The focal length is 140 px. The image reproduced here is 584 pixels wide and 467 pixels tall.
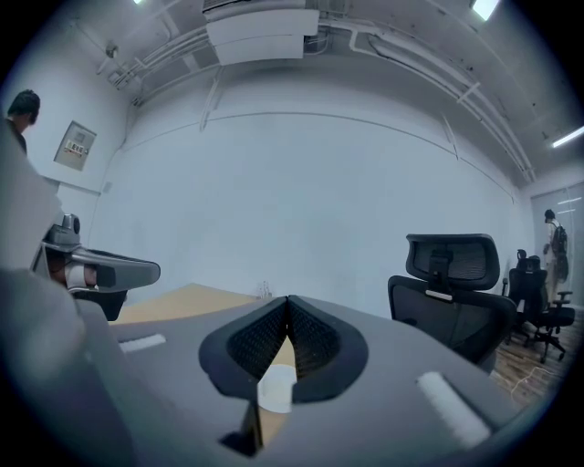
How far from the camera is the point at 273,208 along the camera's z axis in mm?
853

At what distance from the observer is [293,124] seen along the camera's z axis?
0.892 meters

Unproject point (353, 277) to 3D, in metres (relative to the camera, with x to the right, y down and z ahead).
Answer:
(0.389, 0.291, 0.794)

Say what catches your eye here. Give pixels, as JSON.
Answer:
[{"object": "plate", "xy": [275, 393]}]

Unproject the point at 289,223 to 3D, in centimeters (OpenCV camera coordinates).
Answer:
(-0.9, -4.4, 84.1)

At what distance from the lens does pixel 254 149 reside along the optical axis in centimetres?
88.9

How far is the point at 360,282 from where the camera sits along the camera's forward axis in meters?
0.789

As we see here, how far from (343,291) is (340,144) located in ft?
3.285

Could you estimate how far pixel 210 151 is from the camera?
2.974 ft

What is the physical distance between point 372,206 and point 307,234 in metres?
0.477

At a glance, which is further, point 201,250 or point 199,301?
point 201,250

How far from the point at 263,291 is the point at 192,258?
57.5 cm

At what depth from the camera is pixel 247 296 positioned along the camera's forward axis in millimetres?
791

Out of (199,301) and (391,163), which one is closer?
(199,301)

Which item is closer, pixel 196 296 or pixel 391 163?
pixel 196 296

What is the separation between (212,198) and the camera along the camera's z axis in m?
0.879

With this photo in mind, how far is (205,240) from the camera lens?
85.8cm

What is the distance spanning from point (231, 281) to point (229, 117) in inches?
51.57
